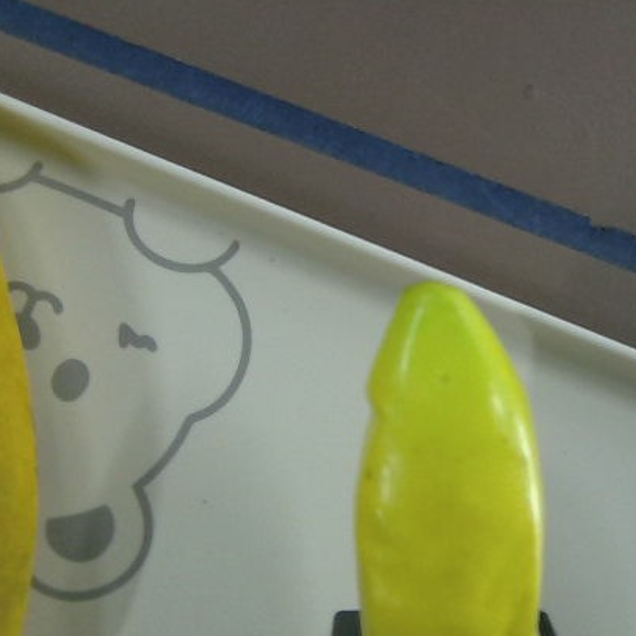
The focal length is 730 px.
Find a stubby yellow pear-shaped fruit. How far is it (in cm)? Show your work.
Position in the image: (448, 495)
Endpoints: (364, 458), (538, 458)
Size in pixels = 538 − 364 = 174 px
Real size ≈ 3.2 cm
Distance from the camera = focal length × real size ÷ size in pixels = 730 × 3.2 ÷ 174 = 13.4 cm
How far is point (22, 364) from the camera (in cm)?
17.8
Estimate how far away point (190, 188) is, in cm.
18.9
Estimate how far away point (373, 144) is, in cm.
19.9
